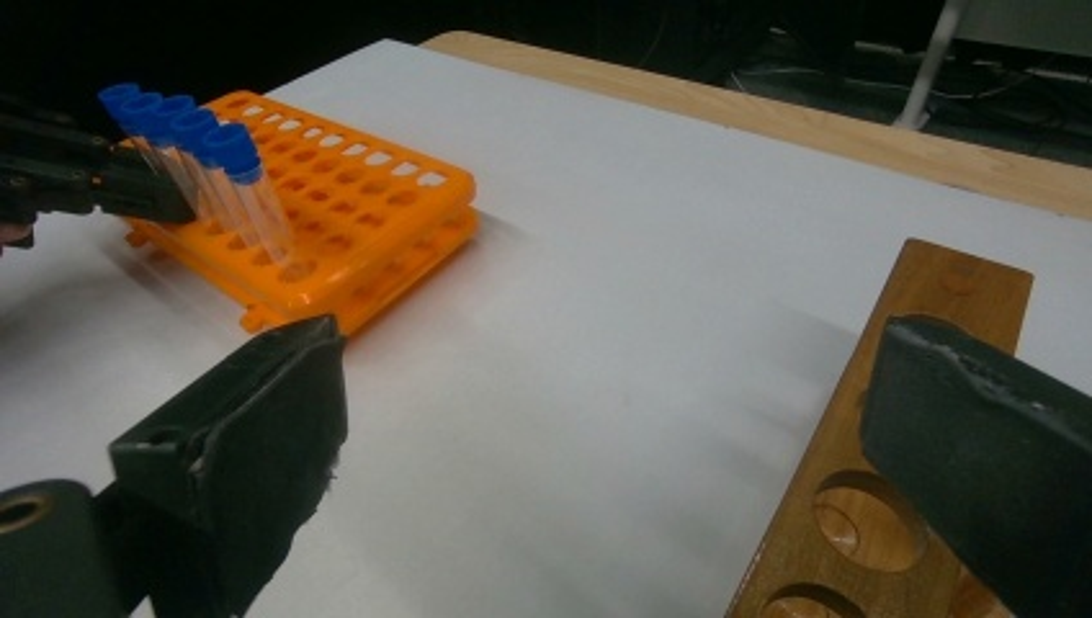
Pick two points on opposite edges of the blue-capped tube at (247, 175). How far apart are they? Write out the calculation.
Physical span: about 5.6 cm
Edge pixels: (221, 128), (290, 251)
Span in the image = sqrt((290 - 221)^2 + (251 - 128)^2) = 141 px
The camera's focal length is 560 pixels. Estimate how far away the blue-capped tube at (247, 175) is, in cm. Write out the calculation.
Distance = focal length * physical span / span in the image = 560 * 5.6 / 141 = 22.2 cm
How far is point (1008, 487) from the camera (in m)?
0.06
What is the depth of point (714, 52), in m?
1.70
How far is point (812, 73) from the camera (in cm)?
181.1
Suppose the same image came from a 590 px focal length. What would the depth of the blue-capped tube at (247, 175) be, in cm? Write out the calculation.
Distance = focal length * physical span / span in the image = 590 * 5.6 / 141 = 23.4 cm
